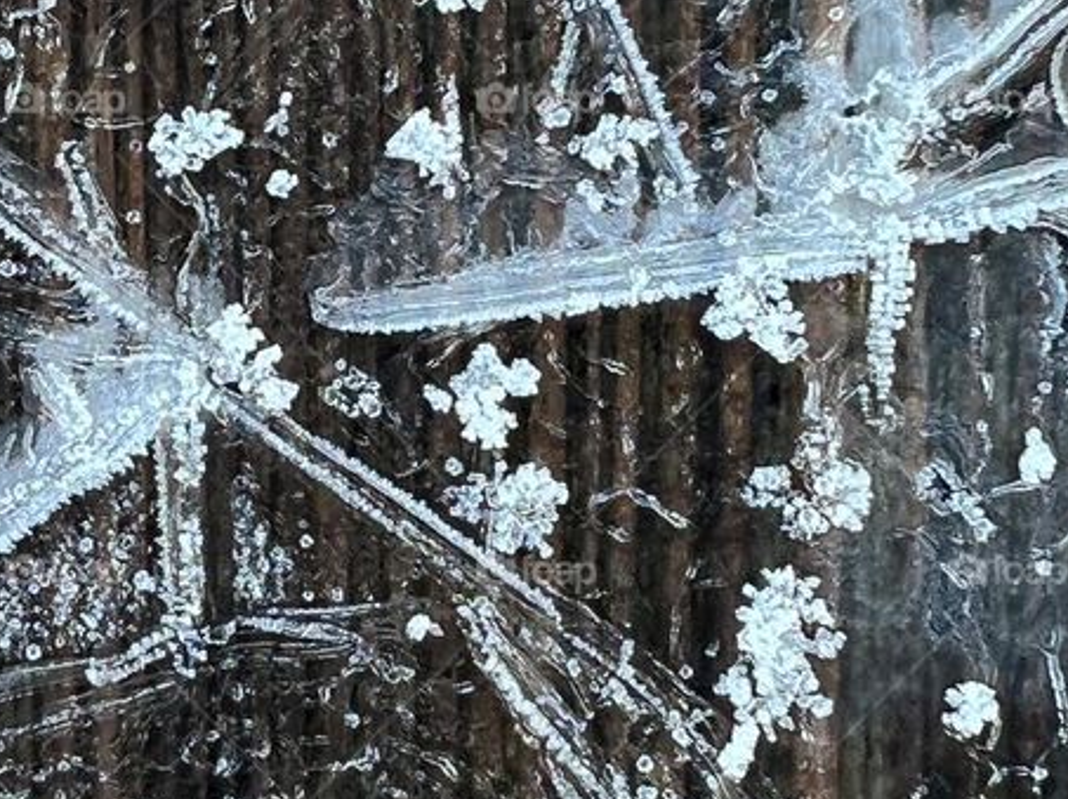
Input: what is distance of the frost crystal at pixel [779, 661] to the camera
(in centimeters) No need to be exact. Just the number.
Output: 9
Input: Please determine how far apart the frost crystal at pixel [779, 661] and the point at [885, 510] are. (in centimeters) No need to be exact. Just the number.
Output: 1
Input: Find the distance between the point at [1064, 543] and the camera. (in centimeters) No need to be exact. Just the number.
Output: 9
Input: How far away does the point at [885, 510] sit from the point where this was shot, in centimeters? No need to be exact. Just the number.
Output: 9
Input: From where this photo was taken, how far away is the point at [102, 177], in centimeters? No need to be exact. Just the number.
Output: 9
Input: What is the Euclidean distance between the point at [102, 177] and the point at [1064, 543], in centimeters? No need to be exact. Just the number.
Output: 5
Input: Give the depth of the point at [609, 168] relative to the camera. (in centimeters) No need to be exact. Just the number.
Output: 9
